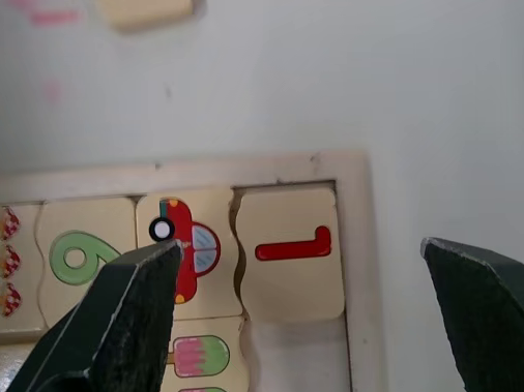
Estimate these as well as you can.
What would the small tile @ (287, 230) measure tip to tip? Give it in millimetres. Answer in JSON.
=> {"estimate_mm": 36}
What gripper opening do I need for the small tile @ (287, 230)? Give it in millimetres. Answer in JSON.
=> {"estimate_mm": 25}
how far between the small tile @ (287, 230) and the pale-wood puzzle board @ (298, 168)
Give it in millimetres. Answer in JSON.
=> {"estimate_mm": 17}
